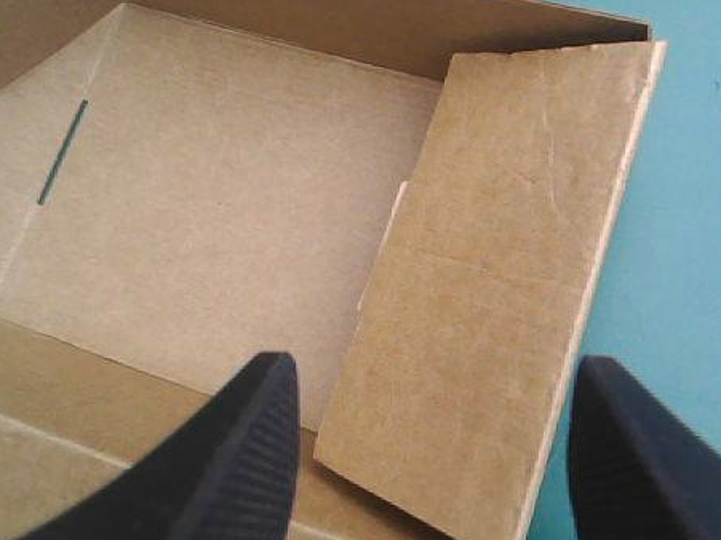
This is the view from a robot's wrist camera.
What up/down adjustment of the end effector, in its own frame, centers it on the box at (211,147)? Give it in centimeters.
Go 4.3 centimeters down.
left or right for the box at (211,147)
Hmm, left.
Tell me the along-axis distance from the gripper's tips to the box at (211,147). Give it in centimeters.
Estimated 28.4 centimeters.
